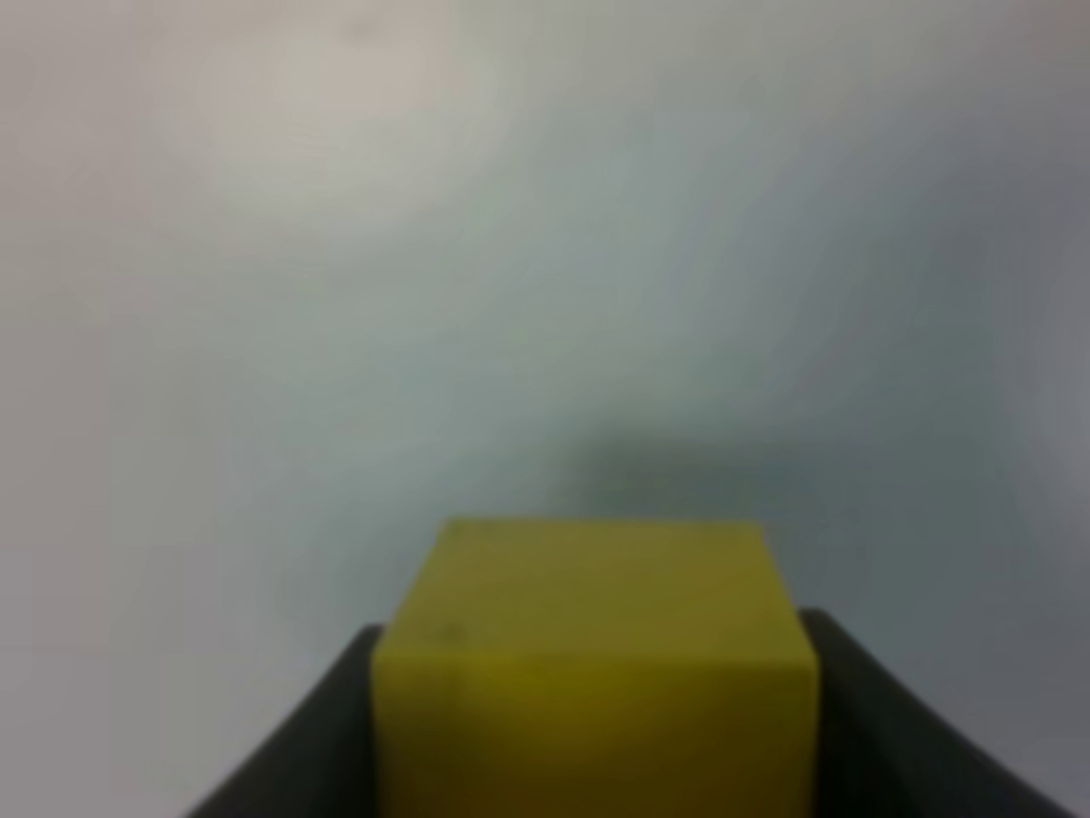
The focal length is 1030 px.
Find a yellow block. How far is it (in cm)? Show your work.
Pixel: (569, 668)
Edge pixels: (373, 668), (816, 668)
Span in pixels = 816 - 373 = 443 px
Physical span ≈ 4.3 cm
Distance from the camera = focal length · physical span / span in pixels = 1030 · 4.3 / 443 = 10.0 cm
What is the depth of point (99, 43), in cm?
17.2
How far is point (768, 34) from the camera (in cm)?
16.5
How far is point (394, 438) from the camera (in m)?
0.183
